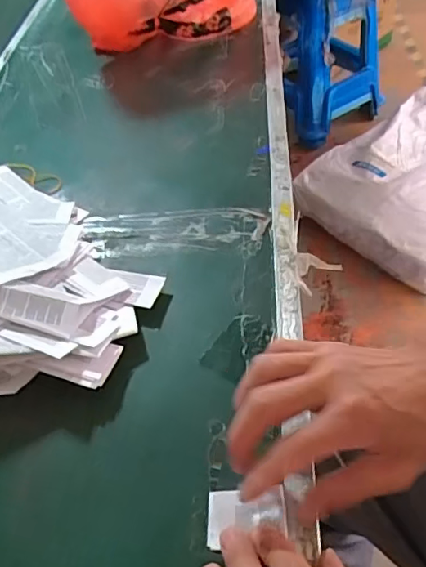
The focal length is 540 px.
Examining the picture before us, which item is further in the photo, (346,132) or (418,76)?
(418,76)

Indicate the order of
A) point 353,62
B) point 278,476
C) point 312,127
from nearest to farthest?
point 278,476, point 312,127, point 353,62

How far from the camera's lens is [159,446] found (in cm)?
38.8

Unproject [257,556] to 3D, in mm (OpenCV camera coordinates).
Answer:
(26, 157, 312)

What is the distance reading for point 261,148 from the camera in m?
0.604

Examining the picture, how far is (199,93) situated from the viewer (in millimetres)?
713

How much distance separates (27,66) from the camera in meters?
0.796

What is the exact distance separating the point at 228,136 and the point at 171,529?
0.440m

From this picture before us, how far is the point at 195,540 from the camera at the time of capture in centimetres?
34.0

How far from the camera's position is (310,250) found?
146.1 cm

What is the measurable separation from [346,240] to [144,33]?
848 millimetres

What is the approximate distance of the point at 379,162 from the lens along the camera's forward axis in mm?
1425

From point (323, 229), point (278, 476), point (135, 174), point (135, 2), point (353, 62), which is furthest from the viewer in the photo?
point (353, 62)

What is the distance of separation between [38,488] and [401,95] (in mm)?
2015

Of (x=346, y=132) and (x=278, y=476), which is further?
(x=346, y=132)

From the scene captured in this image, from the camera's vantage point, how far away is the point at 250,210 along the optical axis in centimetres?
53.5

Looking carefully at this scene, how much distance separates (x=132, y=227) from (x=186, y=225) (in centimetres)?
5.5

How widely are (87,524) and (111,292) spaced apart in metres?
0.182

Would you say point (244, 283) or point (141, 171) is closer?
point (244, 283)

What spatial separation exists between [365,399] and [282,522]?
10.1 centimetres

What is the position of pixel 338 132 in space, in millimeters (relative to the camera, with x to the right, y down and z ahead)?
(431, -516, 1808)

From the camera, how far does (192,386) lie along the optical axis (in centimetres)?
41.3

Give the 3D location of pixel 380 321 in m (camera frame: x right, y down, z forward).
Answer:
(0.419, 0.095, 1.317)
